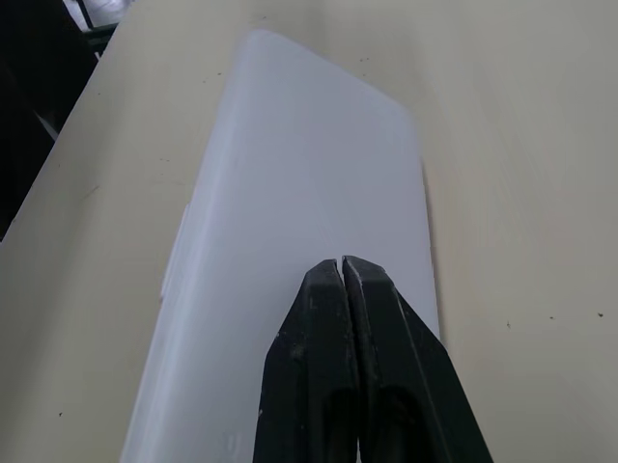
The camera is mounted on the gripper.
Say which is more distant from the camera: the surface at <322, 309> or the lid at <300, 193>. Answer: lid at <300, 193>
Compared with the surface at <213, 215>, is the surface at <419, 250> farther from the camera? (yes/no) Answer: yes
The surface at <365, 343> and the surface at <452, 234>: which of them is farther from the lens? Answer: surface at <452, 234>
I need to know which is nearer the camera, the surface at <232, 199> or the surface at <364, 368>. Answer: surface at <364, 368>
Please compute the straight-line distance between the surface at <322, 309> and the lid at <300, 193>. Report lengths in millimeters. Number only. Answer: 47
